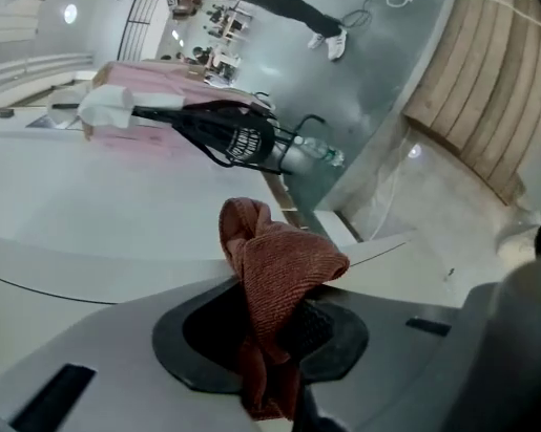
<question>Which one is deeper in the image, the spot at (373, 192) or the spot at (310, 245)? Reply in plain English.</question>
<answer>My answer is the spot at (373, 192).</answer>
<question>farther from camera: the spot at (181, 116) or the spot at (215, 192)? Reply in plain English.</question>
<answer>The spot at (215, 192) lies farther out.</answer>
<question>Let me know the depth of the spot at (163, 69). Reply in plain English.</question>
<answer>It's roughly 51cm from the lens.</answer>
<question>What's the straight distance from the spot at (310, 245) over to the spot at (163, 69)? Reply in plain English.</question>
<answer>Close to 105cm.</answer>
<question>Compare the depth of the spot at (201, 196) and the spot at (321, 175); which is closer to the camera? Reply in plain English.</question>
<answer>It looks like the spot at (201, 196) is nearer.</answer>
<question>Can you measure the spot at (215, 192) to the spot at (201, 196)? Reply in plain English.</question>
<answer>It's about 9cm.</answer>
